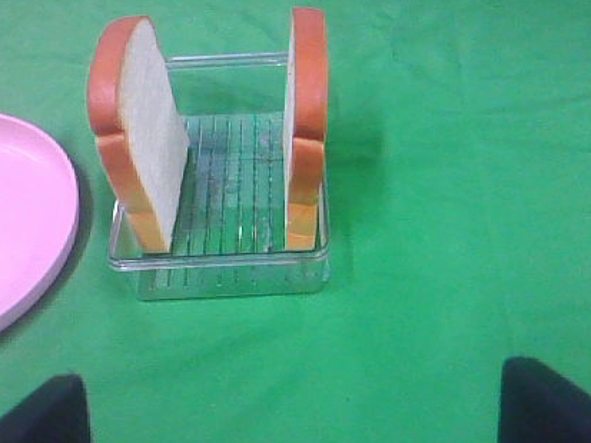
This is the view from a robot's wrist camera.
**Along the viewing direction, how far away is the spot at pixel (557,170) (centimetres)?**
Somewhere near 50.5 centimetres.

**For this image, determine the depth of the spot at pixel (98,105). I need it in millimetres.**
The camera is 382 millimetres from the spot at pixel (98,105).

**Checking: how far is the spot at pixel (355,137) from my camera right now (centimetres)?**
Maybe 53.7 centimetres.

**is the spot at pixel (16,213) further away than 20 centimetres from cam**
Yes.

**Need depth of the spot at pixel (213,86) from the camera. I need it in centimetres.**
About 55.5 centimetres.

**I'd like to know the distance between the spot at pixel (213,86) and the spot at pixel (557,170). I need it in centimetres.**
I get 26.0 centimetres.

